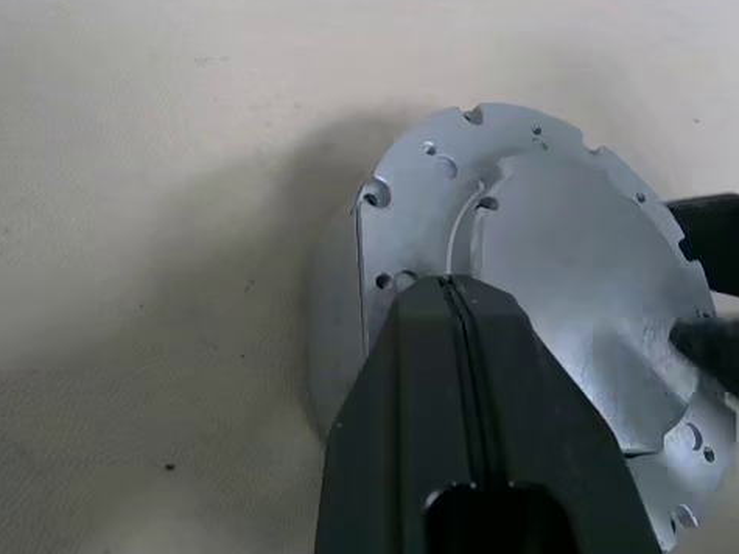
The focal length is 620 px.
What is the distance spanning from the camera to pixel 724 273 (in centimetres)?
15.1

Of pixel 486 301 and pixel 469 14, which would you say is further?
pixel 469 14

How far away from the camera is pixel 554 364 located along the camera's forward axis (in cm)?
7.0

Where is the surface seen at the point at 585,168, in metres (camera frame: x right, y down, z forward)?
(0.045, -0.022, 0.124)

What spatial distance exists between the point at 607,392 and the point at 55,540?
0.093 metres

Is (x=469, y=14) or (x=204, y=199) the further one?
(x=469, y=14)

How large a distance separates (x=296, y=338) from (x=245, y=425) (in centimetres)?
2.0

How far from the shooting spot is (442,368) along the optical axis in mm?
68

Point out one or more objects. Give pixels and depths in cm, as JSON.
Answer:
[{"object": "lid", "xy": [563, 259], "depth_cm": 11.2}]

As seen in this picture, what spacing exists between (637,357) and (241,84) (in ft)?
0.340

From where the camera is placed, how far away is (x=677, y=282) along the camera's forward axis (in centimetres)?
12.3

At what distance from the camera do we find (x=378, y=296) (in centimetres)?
10.1

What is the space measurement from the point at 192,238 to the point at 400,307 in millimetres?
57

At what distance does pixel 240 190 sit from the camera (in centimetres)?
13.3

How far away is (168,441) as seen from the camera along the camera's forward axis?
11.0 cm

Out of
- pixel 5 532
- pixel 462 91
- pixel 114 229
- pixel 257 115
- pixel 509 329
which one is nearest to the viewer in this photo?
pixel 509 329

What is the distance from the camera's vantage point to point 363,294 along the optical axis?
100 mm

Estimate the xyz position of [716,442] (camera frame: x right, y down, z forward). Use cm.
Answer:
(6.7, 3.2, 11.7)
